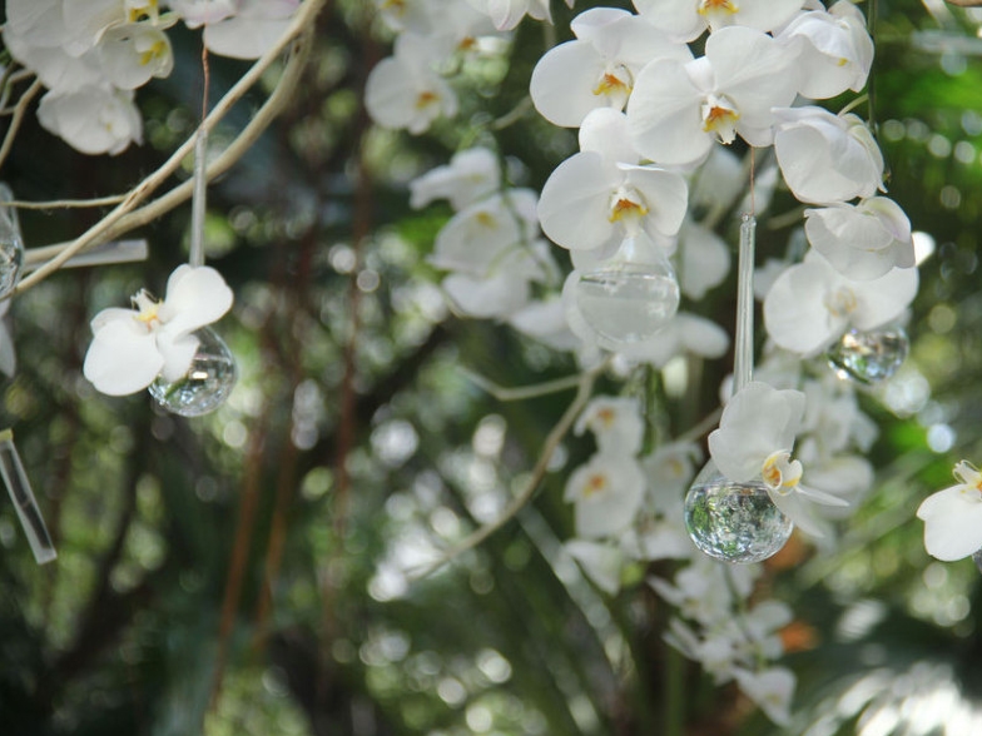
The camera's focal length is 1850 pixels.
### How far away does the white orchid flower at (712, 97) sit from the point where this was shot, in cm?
103.5cm.

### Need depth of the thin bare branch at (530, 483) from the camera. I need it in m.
About 1.541m from the camera.

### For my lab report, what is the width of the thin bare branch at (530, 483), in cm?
Something like 1.1cm.

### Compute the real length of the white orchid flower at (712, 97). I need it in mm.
Approximately 103mm.

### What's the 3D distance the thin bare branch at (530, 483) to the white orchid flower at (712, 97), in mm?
575mm

